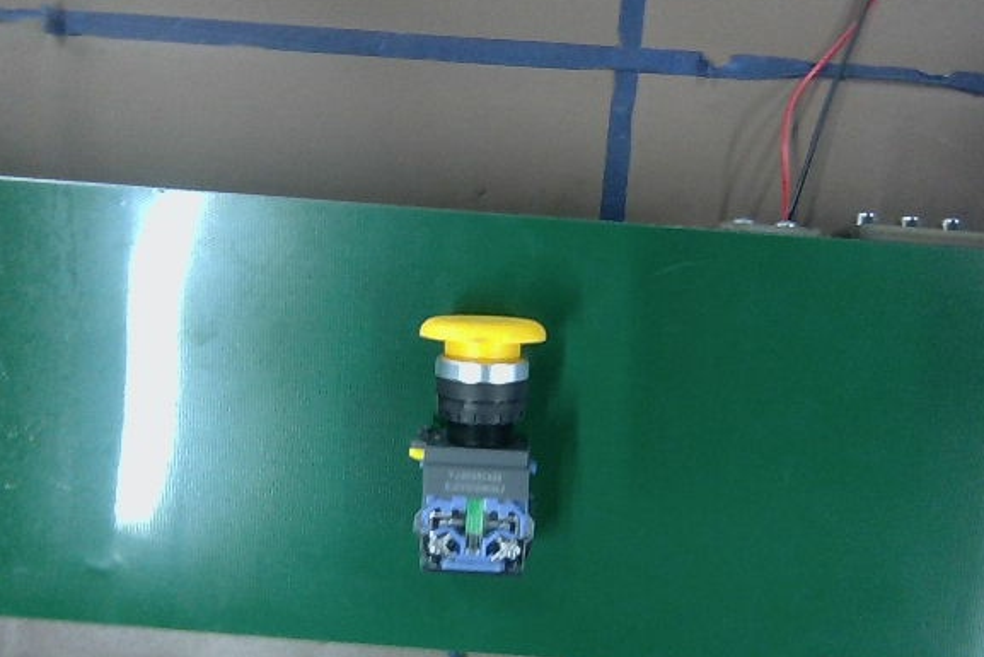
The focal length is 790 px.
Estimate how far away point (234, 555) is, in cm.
27.5
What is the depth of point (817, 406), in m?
0.268
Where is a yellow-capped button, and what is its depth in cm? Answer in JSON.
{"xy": [483, 338], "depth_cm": 24.5}
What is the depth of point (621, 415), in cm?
26.9
